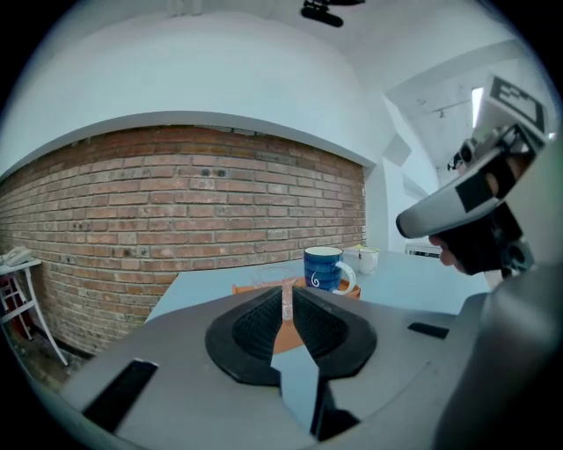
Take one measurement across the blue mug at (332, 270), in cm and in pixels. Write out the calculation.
Actual span ≈ 8.2 cm
Endpoints: (304, 270), (353, 270)
Span in the image = 353 - 304 = 49 px
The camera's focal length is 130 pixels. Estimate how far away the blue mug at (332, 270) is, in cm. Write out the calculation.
Depth = focal length * actual span / span in the image = 130 * 8.2 / 49 = 21.8 cm
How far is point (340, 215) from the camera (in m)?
0.857
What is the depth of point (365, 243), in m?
0.987
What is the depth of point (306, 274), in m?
0.234
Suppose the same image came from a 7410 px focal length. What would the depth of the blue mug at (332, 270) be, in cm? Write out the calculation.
Depth = focal length * actual span / span in the image = 7410 * 8.2 / 49 = 1240.0 cm
